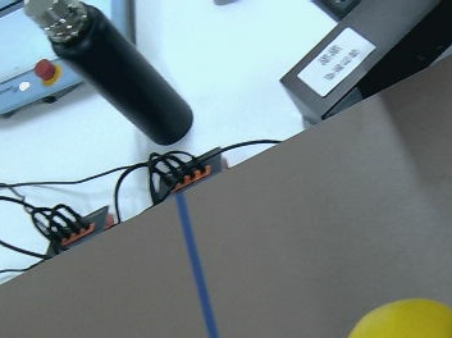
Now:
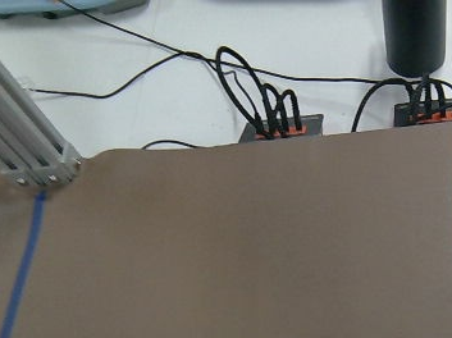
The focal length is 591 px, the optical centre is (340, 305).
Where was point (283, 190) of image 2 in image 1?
[63, 301]
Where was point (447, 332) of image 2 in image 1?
out of view
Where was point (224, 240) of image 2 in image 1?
out of view
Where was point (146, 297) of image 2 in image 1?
out of view
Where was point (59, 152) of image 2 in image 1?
out of view
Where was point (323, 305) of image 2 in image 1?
out of view
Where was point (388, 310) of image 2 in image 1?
out of view
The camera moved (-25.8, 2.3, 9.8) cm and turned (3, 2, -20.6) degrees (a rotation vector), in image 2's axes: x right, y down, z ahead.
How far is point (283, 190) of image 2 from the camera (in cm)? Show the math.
In image 1: (63, 301)
Lens distortion: small
Corrected for the turn = (63, 301) rotated by (-3, -2, 20.6) degrees = (53, 229)
Shift in x = 53 - 283 = -230 px
Pixels from centre = 53 - 340 = -287 px
Depth = (focal length · move right - pixels from centre · move ahead) / shift = (591 · (-25.8) - (-287) · 9.8) / (-230) = (-15247.8 - (-2812.6)) / (-230) = -12435.2 / (-230) = 54.1 cm
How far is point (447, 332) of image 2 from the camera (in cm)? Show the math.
In image 1: out of view, so can't triangulate
Estimated depth ≈ 45.6 cm
